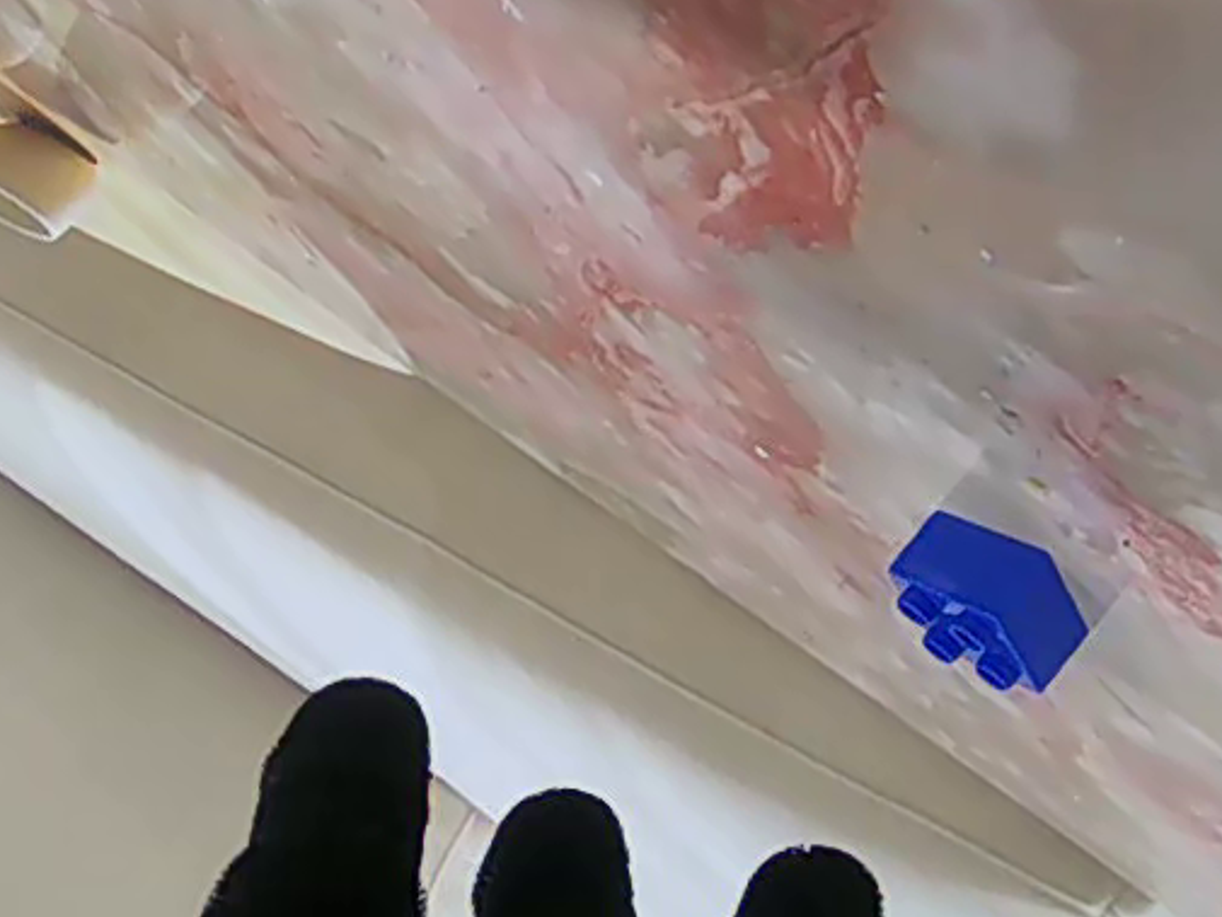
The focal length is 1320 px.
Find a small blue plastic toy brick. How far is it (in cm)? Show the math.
Position in the image: (988, 603)
Edge pixels: (899, 557), (1075, 648)
Size in pixels = √((1075 − 899)² + (648 − 557)²) = 198 px
Real size ≈ 4.2 cm
Distance from the camera = focal length × real size / size in pixels = 1320 × 4.2 / 198 = 28.0 cm
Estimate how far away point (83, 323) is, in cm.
60.1
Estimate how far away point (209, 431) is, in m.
0.57
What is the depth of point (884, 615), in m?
0.38
